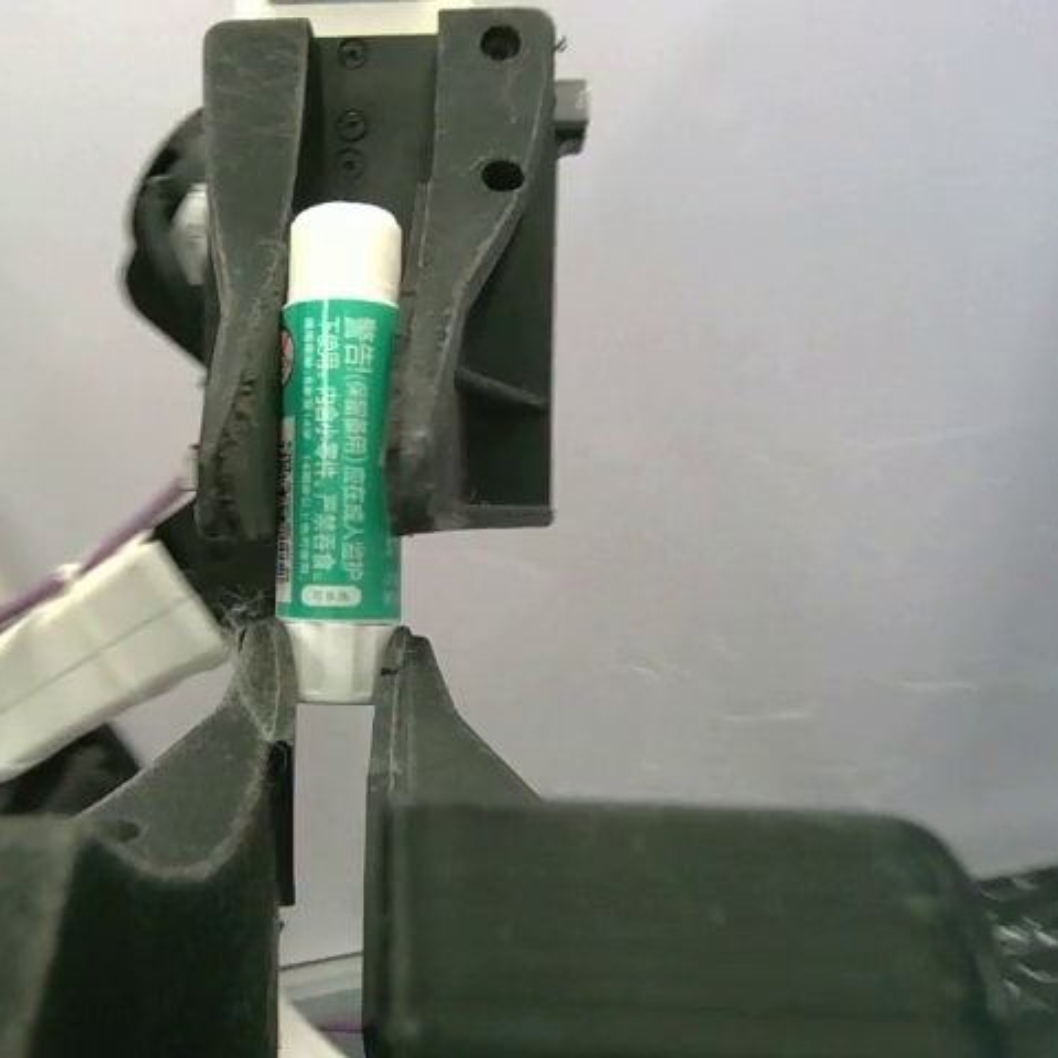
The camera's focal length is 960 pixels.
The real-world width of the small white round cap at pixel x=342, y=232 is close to 1.7 centimetres.
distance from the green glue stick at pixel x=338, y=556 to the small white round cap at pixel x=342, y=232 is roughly 4.9 centimetres
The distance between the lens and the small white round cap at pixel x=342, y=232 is 14.2 centimetres.
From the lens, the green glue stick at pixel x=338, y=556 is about 13.5 centimetres away.
